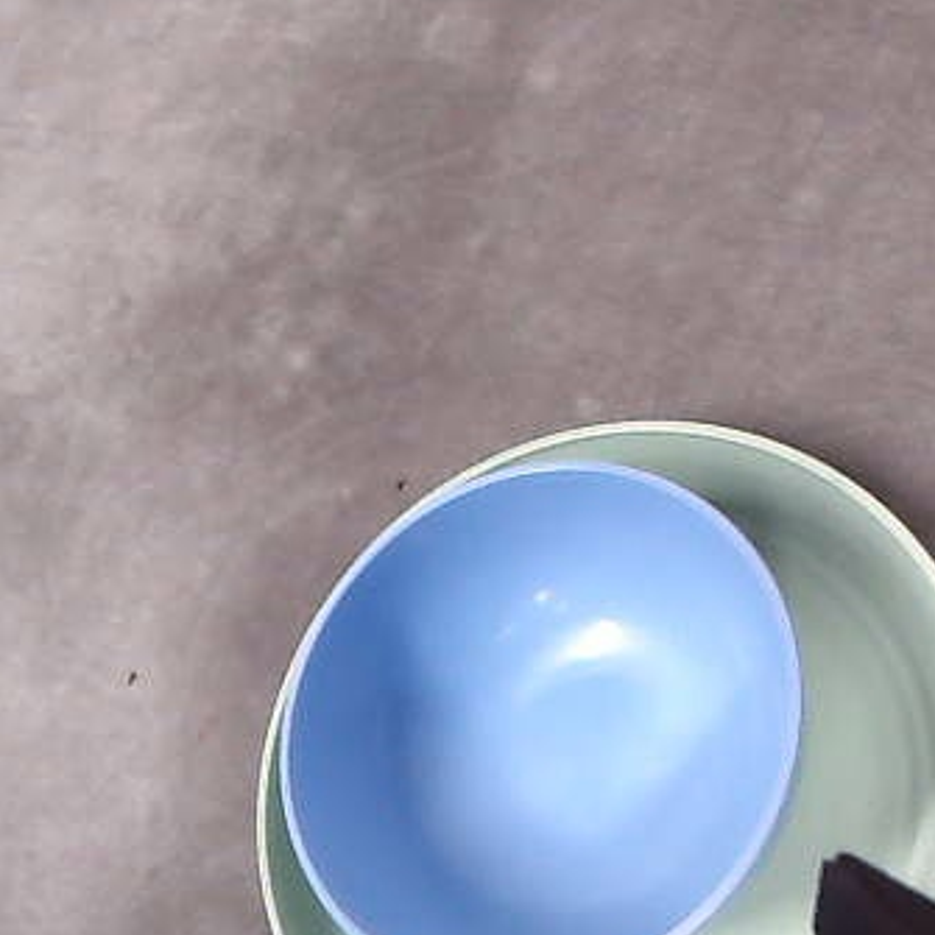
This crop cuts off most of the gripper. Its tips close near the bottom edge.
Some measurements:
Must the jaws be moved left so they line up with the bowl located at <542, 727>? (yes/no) No.
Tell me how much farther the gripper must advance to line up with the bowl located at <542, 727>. About 22.2 cm.
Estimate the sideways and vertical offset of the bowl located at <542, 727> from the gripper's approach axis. 5.4 cm to the right, 9.5 cm down.
